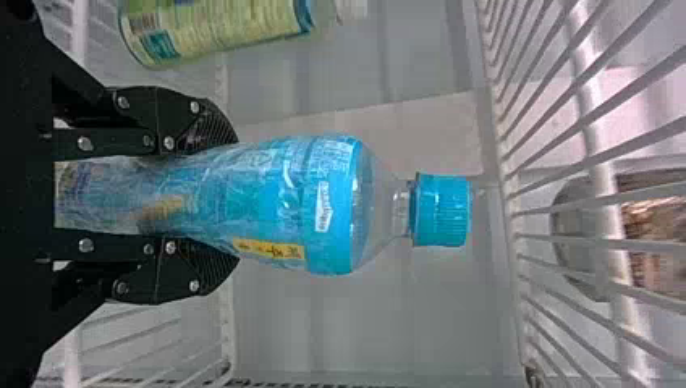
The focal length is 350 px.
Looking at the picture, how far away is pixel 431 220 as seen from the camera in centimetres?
13.7

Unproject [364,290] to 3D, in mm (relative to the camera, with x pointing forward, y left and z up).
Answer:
(359, -17, -100)

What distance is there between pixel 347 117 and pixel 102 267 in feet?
0.923

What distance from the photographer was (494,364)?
0.324m

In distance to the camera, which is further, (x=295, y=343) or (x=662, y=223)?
(x=295, y=343)

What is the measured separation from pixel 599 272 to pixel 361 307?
0.242m

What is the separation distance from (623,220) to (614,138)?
19.6cm

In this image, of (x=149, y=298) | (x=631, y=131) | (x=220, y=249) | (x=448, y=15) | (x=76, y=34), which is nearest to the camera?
(x=149, y=298)

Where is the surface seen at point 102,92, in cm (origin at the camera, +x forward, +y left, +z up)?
(12.5, 8.8, 3.6)

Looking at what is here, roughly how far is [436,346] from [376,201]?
0.259 meters

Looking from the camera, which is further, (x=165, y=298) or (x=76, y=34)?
(x=76, y=34)

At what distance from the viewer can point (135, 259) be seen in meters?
0.124

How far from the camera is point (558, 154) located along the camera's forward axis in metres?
0.314

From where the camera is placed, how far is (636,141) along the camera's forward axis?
0.113m

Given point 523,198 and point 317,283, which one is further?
point 317,283

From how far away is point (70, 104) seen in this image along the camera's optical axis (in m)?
0.118

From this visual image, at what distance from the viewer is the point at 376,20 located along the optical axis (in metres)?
0.382

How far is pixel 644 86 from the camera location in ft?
0.351

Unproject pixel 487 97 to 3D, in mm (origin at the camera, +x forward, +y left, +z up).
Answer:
(332, -132, 90)

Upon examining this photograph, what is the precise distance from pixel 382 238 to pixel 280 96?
0.297m

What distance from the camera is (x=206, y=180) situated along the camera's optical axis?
0.139 m

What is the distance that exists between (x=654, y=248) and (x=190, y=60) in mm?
294

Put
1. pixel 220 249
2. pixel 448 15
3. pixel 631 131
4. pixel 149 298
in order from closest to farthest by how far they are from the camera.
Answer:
1. pixel 149 298
2. pixel 220 249
3. pixel 631 131
4. pixel 448 15
